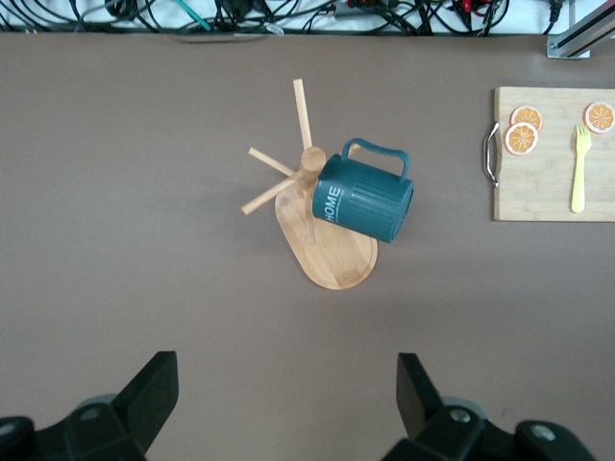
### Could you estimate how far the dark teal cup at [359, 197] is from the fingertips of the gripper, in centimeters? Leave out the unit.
26.7

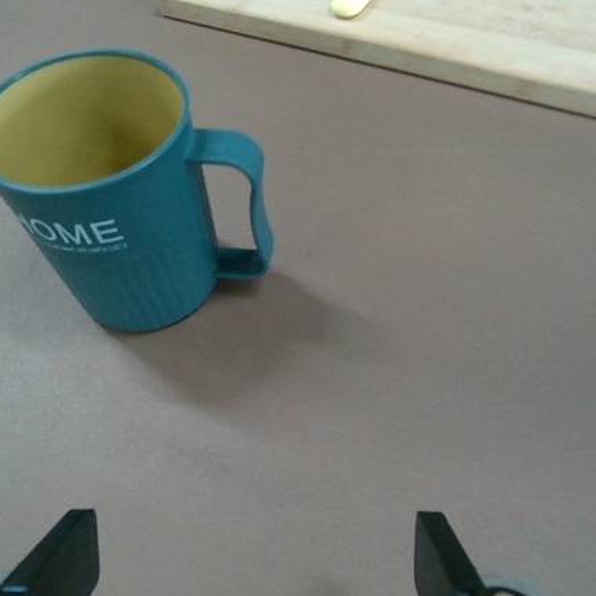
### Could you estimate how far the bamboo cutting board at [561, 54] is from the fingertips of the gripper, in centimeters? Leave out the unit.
34.1

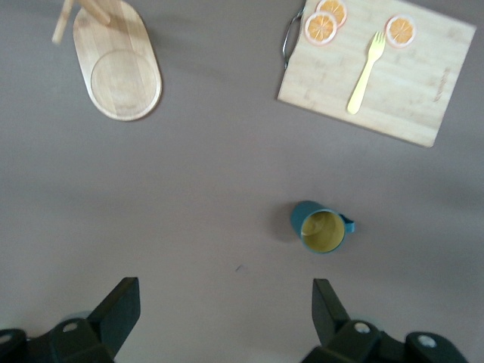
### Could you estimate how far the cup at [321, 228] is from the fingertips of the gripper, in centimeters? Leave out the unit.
44.8

